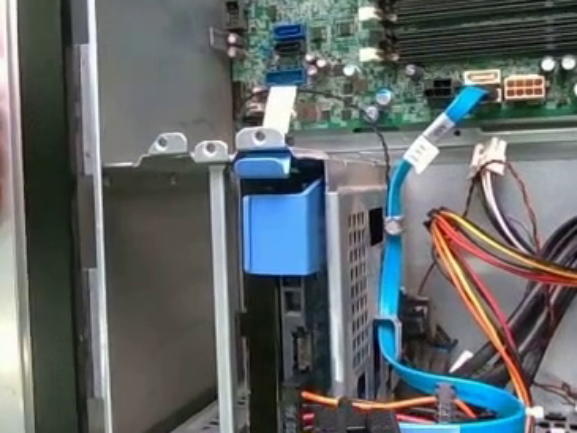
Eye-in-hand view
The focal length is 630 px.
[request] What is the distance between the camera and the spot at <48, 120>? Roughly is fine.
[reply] 21 centimeters
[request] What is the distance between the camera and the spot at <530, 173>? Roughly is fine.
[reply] 31 centimeters
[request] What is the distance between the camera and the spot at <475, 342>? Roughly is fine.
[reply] 33 centimeters
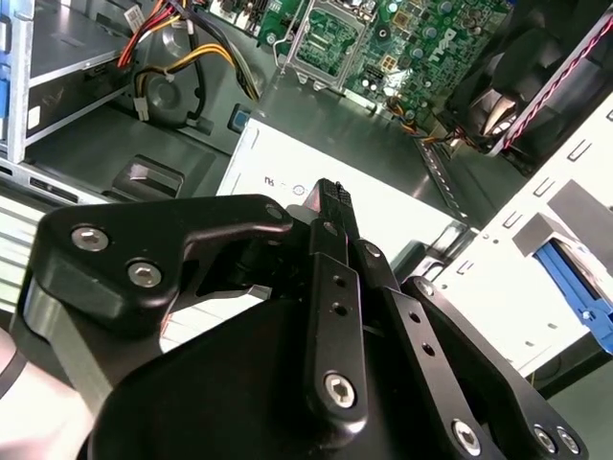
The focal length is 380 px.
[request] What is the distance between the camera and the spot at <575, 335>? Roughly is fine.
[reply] 49 centimeters
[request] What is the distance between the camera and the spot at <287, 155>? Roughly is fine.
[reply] 20 centimeters
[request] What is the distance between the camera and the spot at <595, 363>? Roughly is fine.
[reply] 169 centimeters
